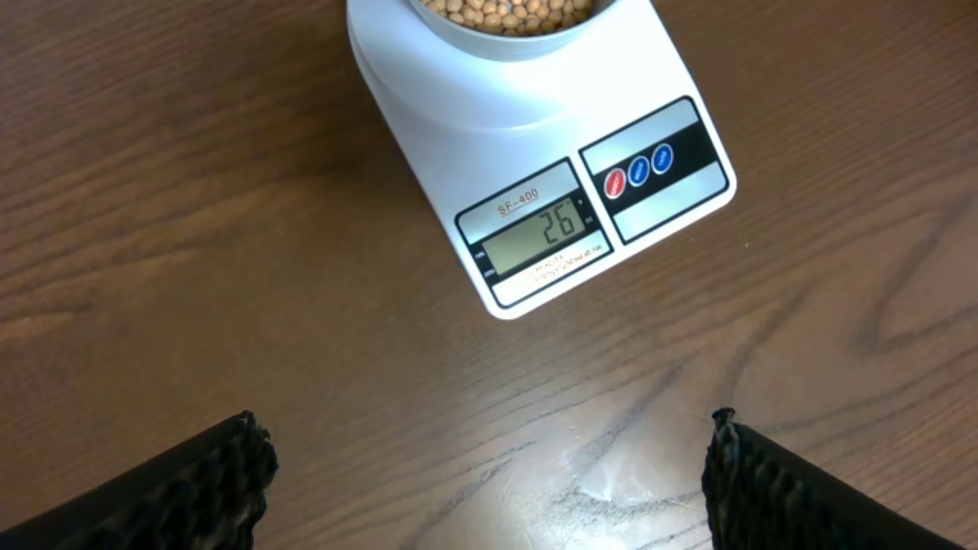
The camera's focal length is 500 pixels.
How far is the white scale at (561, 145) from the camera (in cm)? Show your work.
Real size ≈ 15.2 cm
Edges: (412, 170), (667, 34)
Size in pixels = √((667 − 412)² + (170 − 34)²) = 289 px
Distance = focal length × real size ÷ size in pixels = 500 × 15.2 ÷ 289 = 26.3 cm
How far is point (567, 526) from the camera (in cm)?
27.2
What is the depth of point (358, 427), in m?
0.268
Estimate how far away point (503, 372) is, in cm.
27.2
